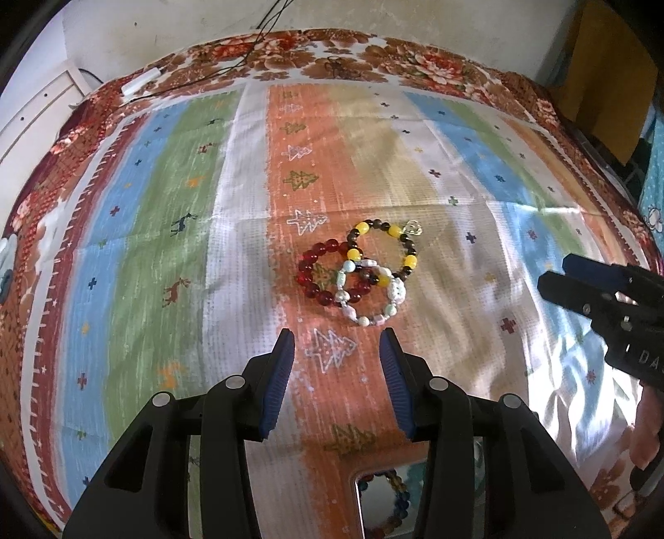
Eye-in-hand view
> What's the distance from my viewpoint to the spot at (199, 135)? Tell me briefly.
The spot at (199, 135) appears at a camera distance of 13.3in.
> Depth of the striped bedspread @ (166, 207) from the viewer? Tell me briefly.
The striped bedspread @ (166, 207) lies at roughly 10.2in from the camera.
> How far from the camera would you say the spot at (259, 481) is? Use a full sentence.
Looking through the camera, the spot at (259, 481) is about 5.6in away.
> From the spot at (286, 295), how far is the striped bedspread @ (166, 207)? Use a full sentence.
The spot at (286, 295) and the striped bedspread @ (166, 207) sit about 7.8in from each other.
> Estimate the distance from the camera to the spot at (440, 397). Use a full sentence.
From the viewpoint of this photo, the spot at (440, 397) is 2.7in away.
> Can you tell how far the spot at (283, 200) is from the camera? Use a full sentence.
The spot at (283, 200) has a depth from the camera of 11.0in.
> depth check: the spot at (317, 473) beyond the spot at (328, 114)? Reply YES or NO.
NO
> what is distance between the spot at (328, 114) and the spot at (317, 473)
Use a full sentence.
The spot at (328, 114) and the spot at (317, 473) sit about 19.5in from each other.
